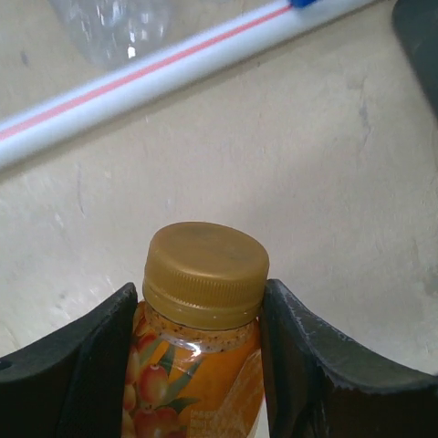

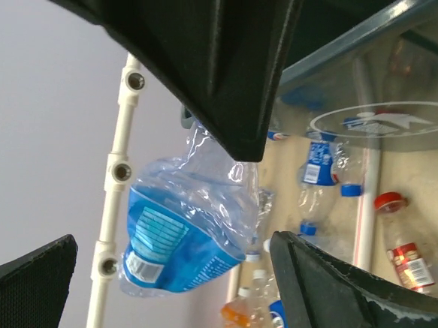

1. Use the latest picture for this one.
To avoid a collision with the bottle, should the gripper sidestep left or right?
left
